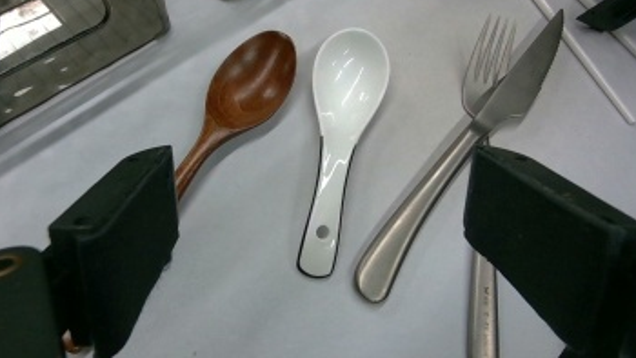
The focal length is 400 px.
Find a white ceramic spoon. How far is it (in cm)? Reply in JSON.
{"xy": [342, 104], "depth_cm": 21.4}
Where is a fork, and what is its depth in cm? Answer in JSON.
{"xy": [487, 59], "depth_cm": 25.0}
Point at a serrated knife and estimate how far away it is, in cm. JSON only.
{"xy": [509, 100], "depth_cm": 22.7}
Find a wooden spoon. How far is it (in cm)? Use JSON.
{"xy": [246, 89], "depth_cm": 21.1}
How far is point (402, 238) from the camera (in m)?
0.19
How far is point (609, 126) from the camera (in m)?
0.23
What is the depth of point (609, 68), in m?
0.25
